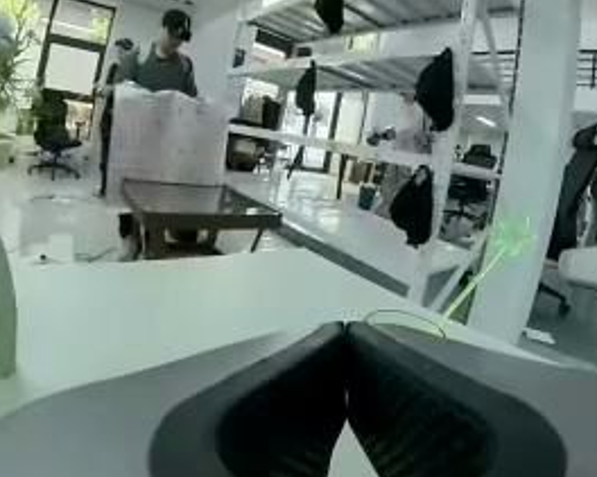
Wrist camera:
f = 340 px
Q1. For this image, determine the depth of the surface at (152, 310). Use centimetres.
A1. Looks like 51.3 centimetres.

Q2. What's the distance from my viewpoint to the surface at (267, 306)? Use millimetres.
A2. Its depth is about 592 millimetres.

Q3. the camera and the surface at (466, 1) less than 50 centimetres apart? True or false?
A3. false

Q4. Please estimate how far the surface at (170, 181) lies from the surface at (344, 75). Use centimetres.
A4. Around 132.9 centimetres, point to point.

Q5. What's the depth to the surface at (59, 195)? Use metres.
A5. Around 4.075 metres.

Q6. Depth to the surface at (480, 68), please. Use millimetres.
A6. The camera is 1259 millimetres from the surface at (480, 68).

